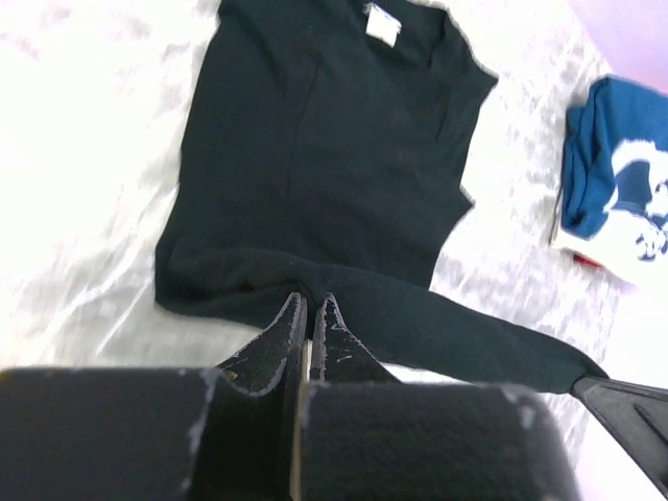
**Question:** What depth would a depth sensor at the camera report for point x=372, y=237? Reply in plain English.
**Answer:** It's roughly 37.3 centimetres from the lens.

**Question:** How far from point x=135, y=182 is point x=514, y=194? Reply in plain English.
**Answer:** Close to 41.7 centimetres.

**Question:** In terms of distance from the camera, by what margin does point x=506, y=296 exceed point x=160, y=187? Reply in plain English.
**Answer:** 23.1 centimetres farther.

